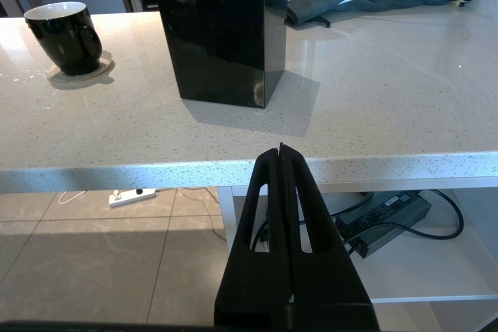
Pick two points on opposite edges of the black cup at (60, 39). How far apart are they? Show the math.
Physical size ≈ 8.1 cm
Edges: (42, 47), (93, 27)
Apparent size = √((93 - 42)² + (47 - 27)²) = 55 px
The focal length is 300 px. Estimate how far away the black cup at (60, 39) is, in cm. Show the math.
Distance from the camera = focal length · physical size / apparent size = 300 · 8.1 / 55 = 44.2 cm
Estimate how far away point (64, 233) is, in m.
1.25
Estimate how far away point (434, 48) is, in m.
0.51
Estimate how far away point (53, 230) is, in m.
1.27
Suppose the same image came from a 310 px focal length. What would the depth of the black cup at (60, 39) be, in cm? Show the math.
Distance from the camera = focal length · physical size / apparent size = 310 · 8.1 / 55 = 45.7 cm
